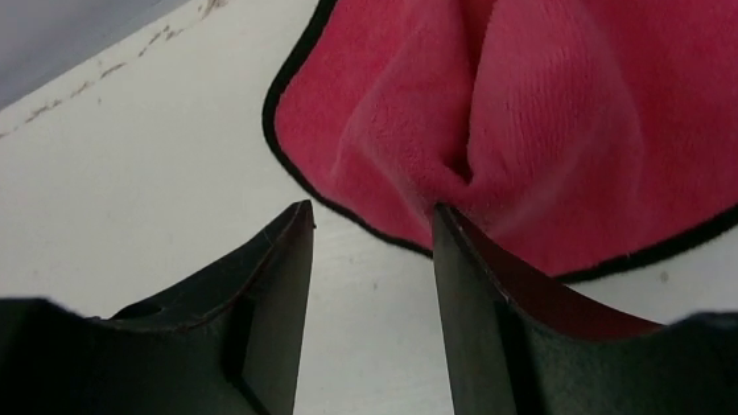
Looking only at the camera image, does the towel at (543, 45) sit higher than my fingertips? Yes
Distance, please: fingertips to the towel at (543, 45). Around 0.065m
